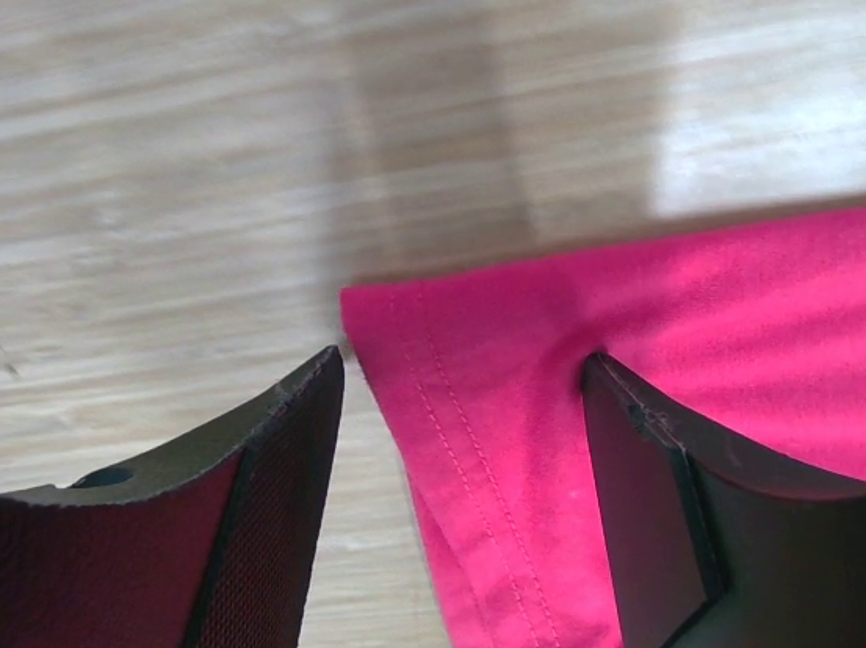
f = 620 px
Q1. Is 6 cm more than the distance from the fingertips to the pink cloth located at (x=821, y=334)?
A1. No.

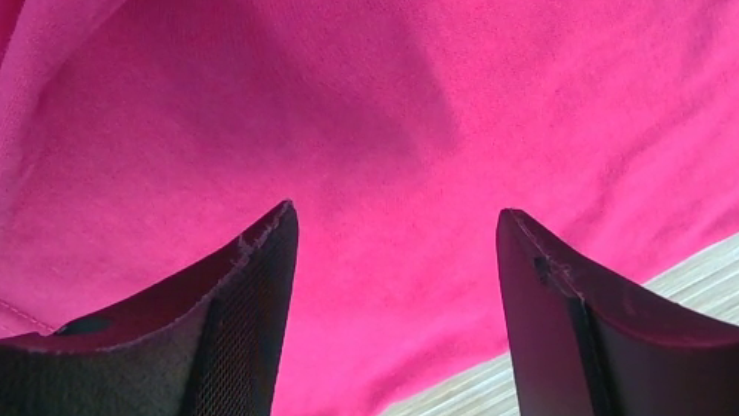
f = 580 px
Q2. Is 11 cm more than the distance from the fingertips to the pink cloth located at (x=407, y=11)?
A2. Yes.

